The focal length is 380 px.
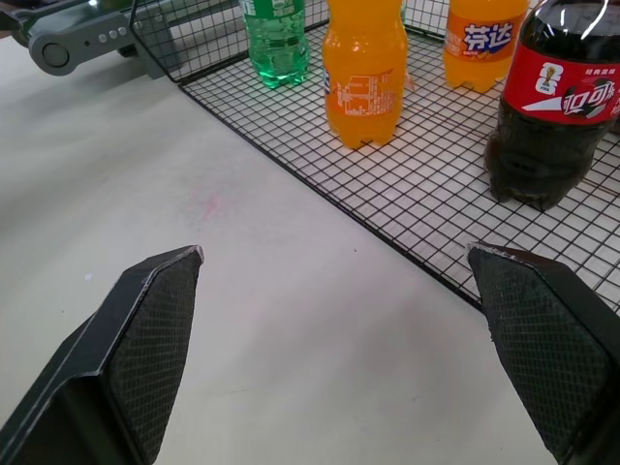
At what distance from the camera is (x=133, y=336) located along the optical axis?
0.203ft

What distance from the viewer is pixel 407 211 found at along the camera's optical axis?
10.27 inches

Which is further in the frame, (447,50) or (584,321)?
(447,50)

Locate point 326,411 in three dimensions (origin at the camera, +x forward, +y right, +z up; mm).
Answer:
(176, 10, -84)

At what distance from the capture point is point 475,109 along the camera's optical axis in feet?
1.10

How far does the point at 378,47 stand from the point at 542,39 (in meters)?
0.10

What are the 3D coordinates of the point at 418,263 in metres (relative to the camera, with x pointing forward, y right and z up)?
(0.229, 0.068, -0.020)

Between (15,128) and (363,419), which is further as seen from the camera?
(15,128)

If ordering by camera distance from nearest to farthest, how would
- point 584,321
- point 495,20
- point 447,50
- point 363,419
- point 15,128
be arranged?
point 584,321 < point 363,419 < point 495,20 < point 447,50 < point 15,128

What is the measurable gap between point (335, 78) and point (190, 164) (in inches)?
5.45

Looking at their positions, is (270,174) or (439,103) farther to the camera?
(439,103)

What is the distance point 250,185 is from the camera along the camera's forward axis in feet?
0.97

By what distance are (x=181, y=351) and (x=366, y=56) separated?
0.767 ft

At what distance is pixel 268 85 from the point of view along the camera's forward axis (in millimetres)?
395

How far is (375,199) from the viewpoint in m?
0.27

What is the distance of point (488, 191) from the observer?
0.27m

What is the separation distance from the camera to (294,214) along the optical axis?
0.885ft

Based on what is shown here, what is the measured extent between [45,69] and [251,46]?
20.2 cm

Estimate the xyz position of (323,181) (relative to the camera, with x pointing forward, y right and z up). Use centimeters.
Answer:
(29.0, 1.3, 3.7)

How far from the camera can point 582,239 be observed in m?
0.23

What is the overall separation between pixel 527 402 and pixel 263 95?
0.37m

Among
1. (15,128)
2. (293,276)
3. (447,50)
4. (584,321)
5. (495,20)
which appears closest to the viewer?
(584,321)

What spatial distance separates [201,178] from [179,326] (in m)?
0.24
